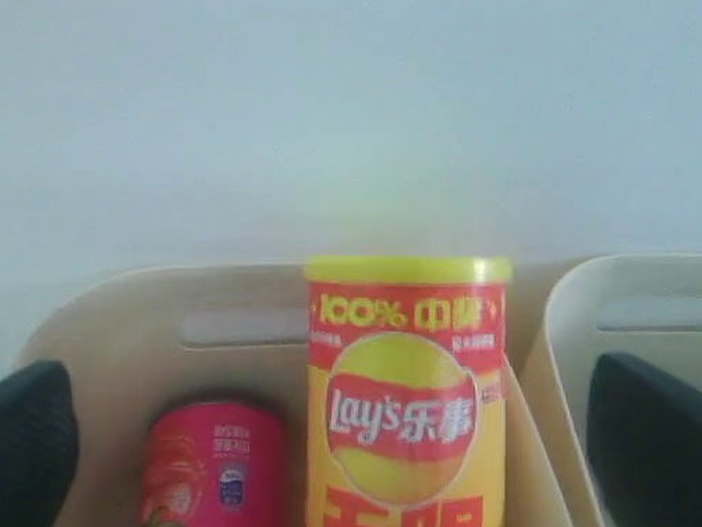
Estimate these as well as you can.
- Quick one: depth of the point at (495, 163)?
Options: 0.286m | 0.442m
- 0.286m
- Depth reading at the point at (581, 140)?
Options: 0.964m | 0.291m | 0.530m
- 0.291m
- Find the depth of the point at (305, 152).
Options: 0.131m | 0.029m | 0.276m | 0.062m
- 0.276m
